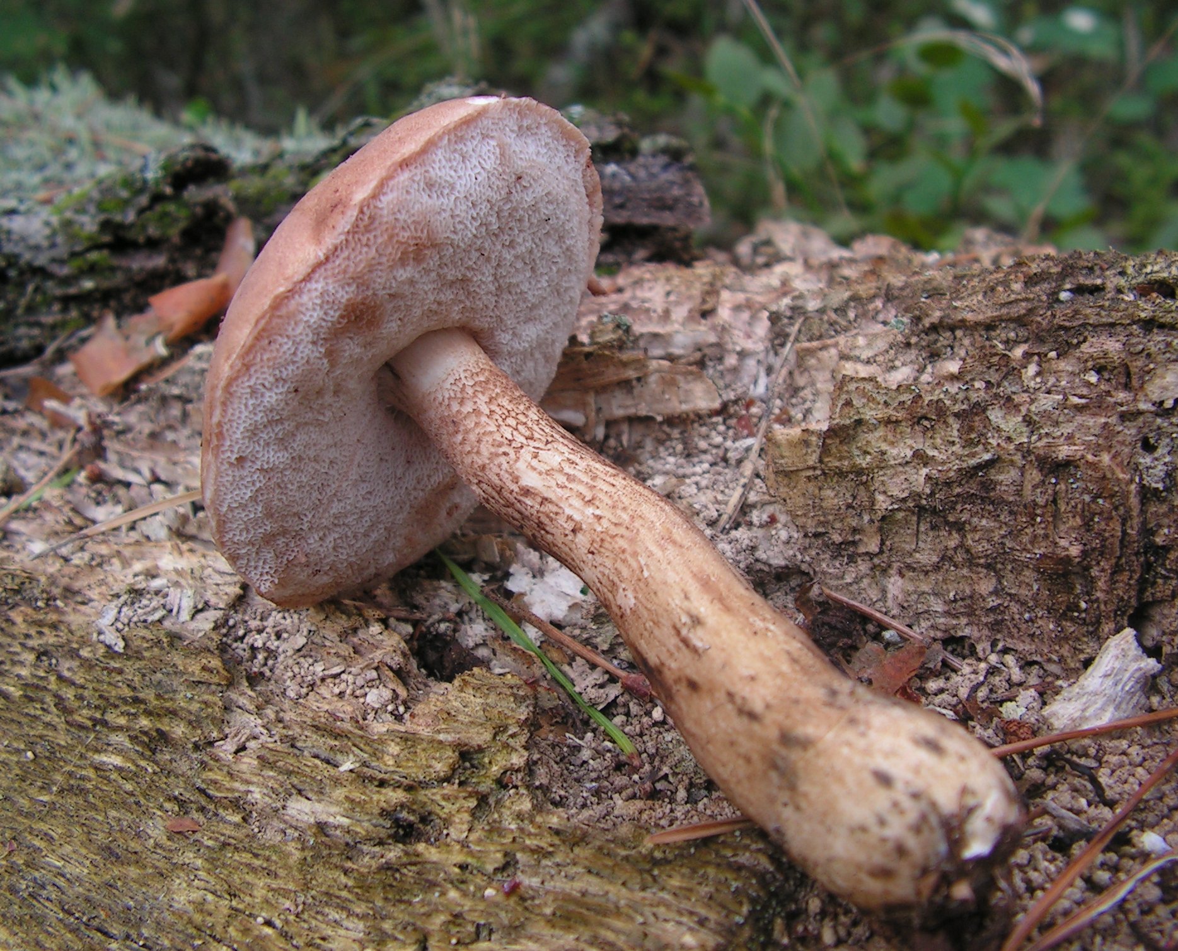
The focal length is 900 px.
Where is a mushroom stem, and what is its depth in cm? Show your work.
Position in the image: (726, 655)
Edge pixels: (405, 349), (962, 877)
Size in the image = sqrt((962 - 405)^2 + (877 - 349)^2) = 767 px
Physical size: about 9.0 cm
Distance from the camera = focal length * physical size / size in the image = 900 * 9.0 / 767 = 10.6 cm
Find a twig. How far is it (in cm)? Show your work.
Position in the image: (761, 432)
Edge pixels: (726, 530), (803, 316)
Size in the image = sqrt((803 - 726)^2 + (530 - 316)^2) = 227 px
Physical size: about 3.8 cm
Distance from the camera = focal length * physical size / size in the image = 900 * 3.8 / 227 = 15.1 cm
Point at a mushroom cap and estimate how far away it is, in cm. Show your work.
Position in the image: (357, 309)
Edge pixels: (241, 570), (534, 104)
Size in the image = sqrt((534 - 241)^2 + (570 - 104)^2) = 550 px
Physical size: about 7.3 cm
Distance from the camera = focal length * physical size / size in the image = 900 * 7.3 / 550 = 11.9 cm
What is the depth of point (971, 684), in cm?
12.7
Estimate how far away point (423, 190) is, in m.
0.11
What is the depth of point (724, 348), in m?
0.16
